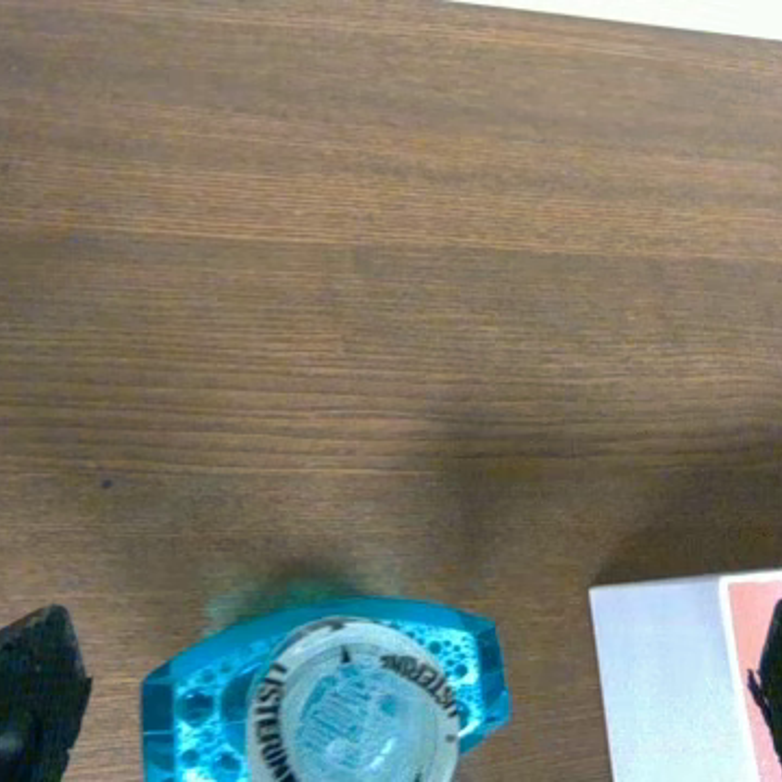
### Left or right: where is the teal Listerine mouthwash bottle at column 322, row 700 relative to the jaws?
Left

